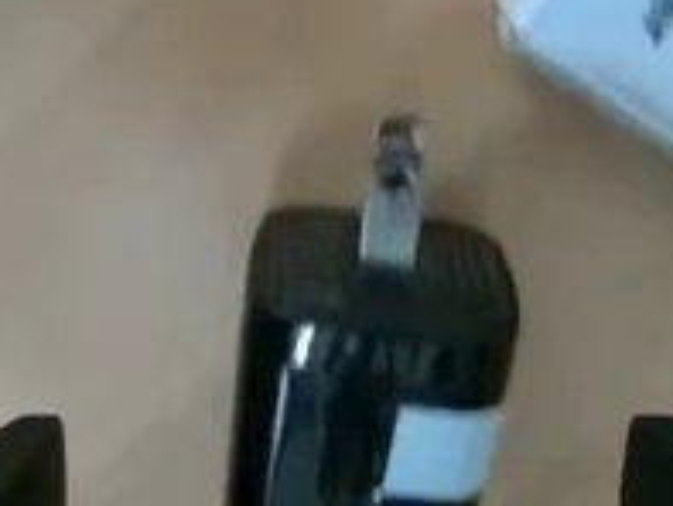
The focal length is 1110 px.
Could you figure out which of the surface at column 175, row 247 and the metal prong @ column 394, row 206 is farther away? The surface at column 175, row 247
Could you figure out which of the surface at column 469, row 446 and the surface at column 510, row 169 is farther away? The surface at column 510, row 169
How far into the scene is the surface at column 278, row 429, counting from the camera? 12.9 cm
Please tell me the depth of the surface at column 100, row 100 as seen from the camera. 14.7 cm
